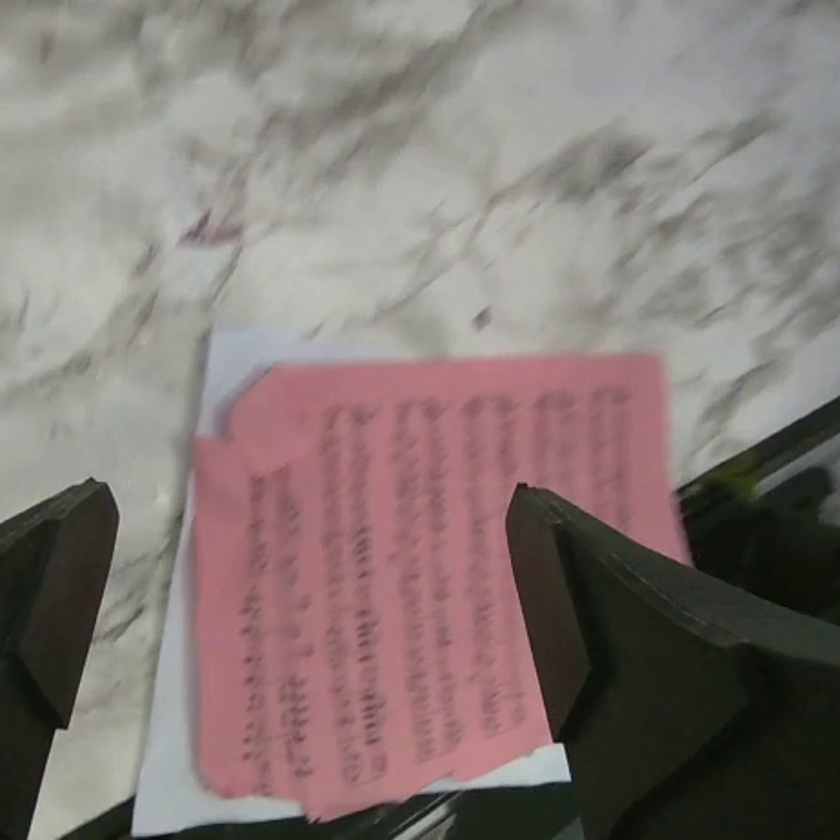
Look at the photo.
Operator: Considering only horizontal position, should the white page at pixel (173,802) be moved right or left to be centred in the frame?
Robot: right
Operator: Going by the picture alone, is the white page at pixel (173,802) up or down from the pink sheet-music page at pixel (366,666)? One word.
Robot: down
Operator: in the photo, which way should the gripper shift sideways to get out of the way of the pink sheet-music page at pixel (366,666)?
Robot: left
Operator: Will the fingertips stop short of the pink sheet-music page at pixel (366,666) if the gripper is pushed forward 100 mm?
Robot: no
